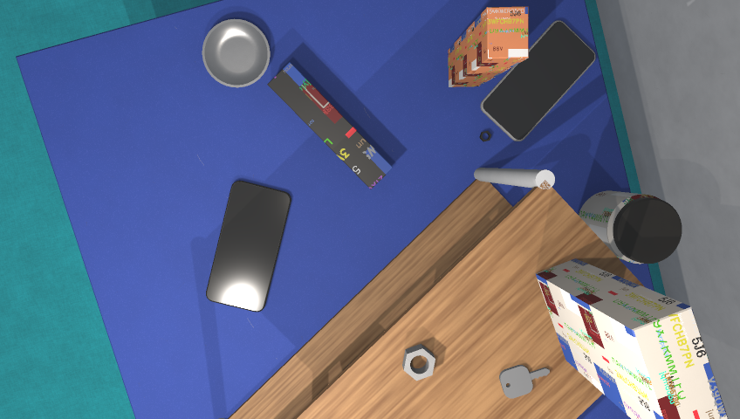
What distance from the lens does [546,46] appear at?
0.73 meters

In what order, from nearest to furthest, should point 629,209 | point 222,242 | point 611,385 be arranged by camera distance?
point 611,385, point 629,209, point 222,242

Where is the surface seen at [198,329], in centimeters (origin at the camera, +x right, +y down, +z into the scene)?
(-22.4, 15.7, 75.3)

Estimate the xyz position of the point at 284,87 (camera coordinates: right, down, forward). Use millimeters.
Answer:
(-103, -146, 690)

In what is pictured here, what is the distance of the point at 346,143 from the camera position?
699 millimetres

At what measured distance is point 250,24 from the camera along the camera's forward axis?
0.71m

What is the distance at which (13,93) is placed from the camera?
1.32 meters

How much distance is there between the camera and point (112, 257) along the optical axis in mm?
740

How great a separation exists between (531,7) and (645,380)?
53.2 cm

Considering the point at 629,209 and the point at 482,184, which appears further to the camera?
the point at 482,184

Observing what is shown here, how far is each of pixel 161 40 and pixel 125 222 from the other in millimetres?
234

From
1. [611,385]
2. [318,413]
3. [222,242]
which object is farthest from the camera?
[222,242]

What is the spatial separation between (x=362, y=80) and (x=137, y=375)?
484mm

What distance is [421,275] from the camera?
75.1cm

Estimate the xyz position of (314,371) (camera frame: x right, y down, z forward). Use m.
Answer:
(-0.073, 0.212, 0.755)

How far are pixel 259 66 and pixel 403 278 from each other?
32.6 cm

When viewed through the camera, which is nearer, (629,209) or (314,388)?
(629,209)

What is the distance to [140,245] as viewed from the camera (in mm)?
741

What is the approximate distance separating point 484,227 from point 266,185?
0.945 ft

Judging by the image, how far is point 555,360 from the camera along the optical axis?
1.716 ft

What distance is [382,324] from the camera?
2.473 ft

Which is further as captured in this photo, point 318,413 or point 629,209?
point 629,209

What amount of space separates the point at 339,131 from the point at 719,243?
2.877ft
